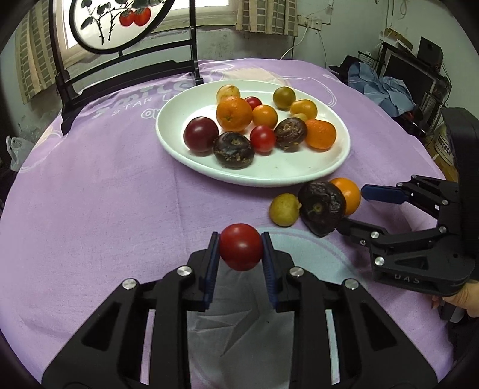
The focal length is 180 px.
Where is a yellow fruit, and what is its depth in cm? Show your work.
Location: (285, 207)
Edges: (281, 226), (287, 193)
Apparent span = sqrt((287 - 281)^2 + (226 - 193)^2) = 34 px
Actual span ≈ 2.8 cm
Distance from the camera = focal length * actual span / apparent span = 180 * 2.8 / 34 = 14.8 cm
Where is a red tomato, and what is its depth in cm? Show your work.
Location: (240, 242)
Edges: (219, 247), (262, 247)
Apparent span = 262 - 219 = 43 px
Actual span ≈ 2.6 cm
Distance from the camera = focal length * actual span / apparent span = 180 * 2.6 / 43 = 10.9 cm
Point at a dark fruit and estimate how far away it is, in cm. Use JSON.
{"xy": [323, 203], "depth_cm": 13.4}
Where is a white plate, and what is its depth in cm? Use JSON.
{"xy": [280, 168], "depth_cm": 19.3}
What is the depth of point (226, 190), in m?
0.18
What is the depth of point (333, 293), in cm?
6.6
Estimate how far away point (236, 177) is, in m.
0.14
